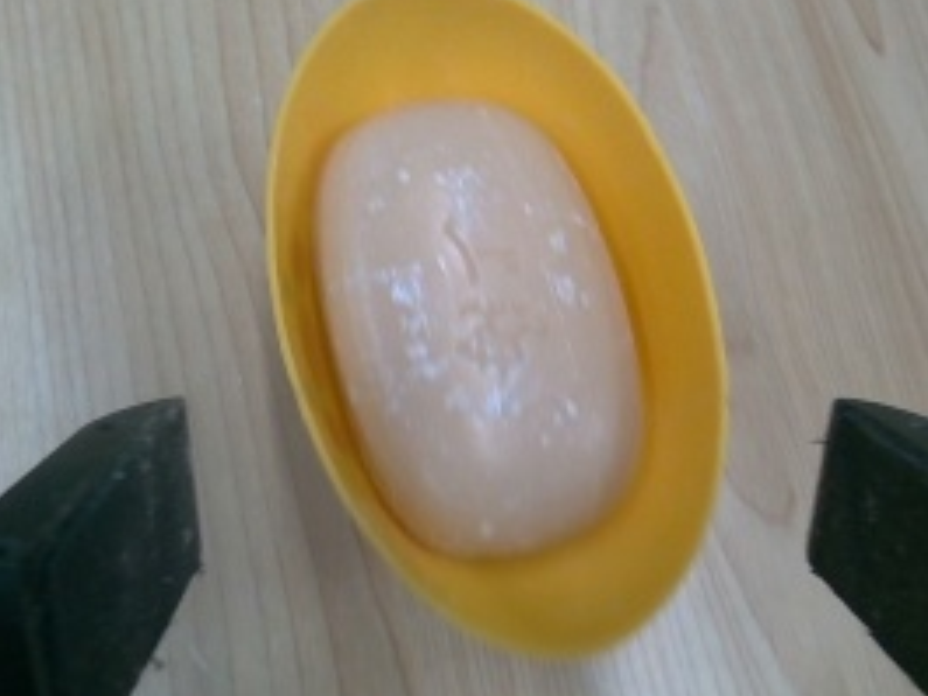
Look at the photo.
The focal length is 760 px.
the soap bar real-world length	3.4 inches.
object width the soap bar	2.1 inches.
the oval yellow dish z distance from camera	5.7 inches.
direct distance the soap bar located at 474,302–the oval yellow dish located at 432,40	2.1 inches.
